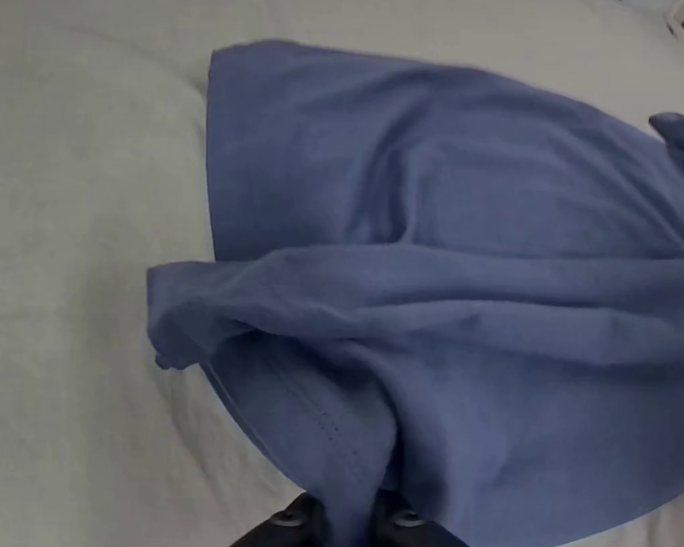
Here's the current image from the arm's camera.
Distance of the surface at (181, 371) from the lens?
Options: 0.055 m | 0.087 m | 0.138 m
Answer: 0.138 m
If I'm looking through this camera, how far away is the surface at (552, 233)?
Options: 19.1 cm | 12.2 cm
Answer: 19.1 cm
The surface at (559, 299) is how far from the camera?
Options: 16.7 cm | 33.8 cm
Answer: 16.7 cm
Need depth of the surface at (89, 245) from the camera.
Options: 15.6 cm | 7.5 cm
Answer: 15.6 cm
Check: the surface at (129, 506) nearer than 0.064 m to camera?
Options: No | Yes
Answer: No
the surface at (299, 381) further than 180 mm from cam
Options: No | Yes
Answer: No
